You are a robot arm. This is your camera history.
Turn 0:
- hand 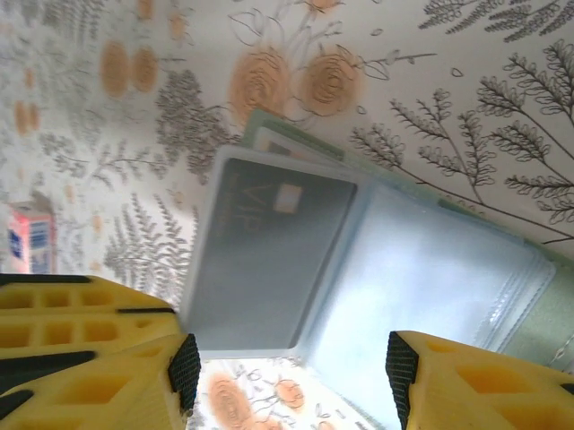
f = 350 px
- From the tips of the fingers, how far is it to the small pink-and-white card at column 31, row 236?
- The distance separating the small pink-and-white card at column 31, row 236 from the fingertips is 371 millimeters.
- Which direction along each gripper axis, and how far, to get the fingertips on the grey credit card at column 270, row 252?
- To bring the fingertips to the grey credit card at column 270, row 252, the gripper must move 8 millimeters to the left, 1 millimeter up and 49 millimeters forward.
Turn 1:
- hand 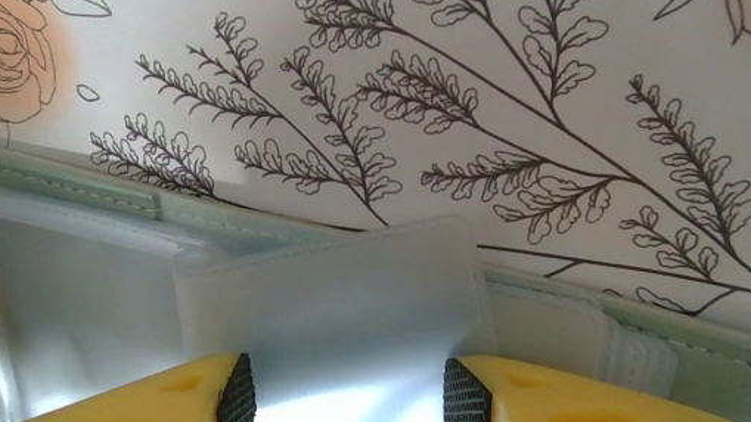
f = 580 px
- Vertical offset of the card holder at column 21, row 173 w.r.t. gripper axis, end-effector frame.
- In the end effector frame, the vertical misalignment between the approach axis and the card holder at column 21, row 173 is 22 millimeters up.
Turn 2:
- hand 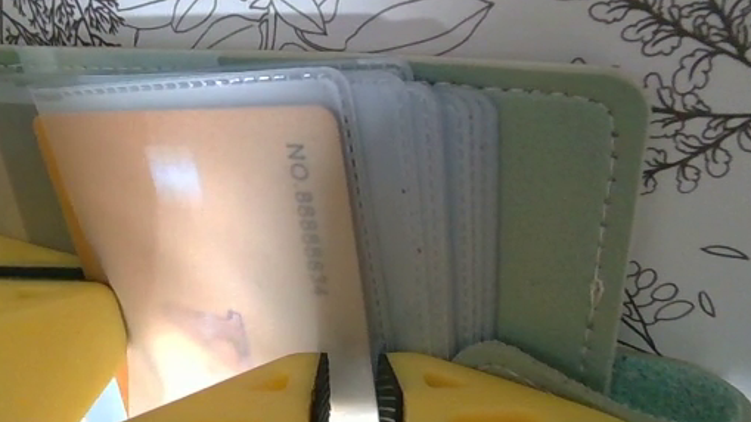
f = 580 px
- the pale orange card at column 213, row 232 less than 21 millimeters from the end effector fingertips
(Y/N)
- N
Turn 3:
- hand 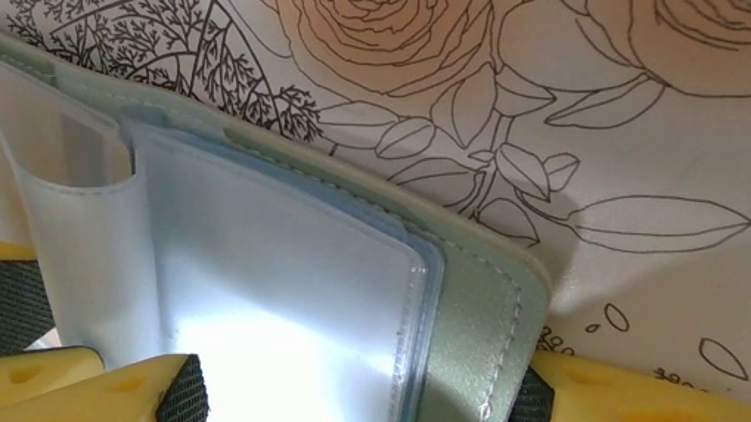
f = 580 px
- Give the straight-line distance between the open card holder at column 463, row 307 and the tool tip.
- The open card holder at column 463, row 307 lies roughly 22 millimeters from the fingertips.
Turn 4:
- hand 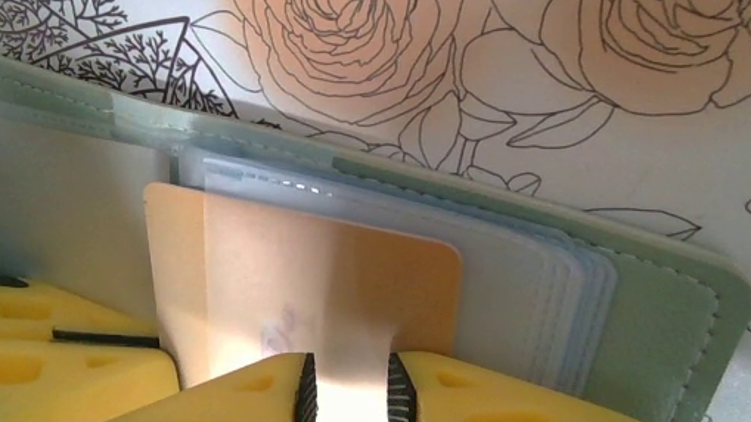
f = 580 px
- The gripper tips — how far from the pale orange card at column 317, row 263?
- The pale orange card at column 317, row 263 is located 20 millimeters from the end effector's fingertips.
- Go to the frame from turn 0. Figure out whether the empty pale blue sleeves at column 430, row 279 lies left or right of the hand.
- To bring the tool in line with the empty pale blue sleeves at column 430, row 279, nudge it right.
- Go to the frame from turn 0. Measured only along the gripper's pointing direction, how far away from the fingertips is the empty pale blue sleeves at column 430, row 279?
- The forward distance from the fingertips along the gripper's axis to the empty pale blue sleeves at column 430, row 279 is 42 millimeters.
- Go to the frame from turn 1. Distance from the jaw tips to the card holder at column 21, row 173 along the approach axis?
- Depth-wise, along the approach, the card holder at column 21, row 173 lies in front of the fingers by 31 millimeters.
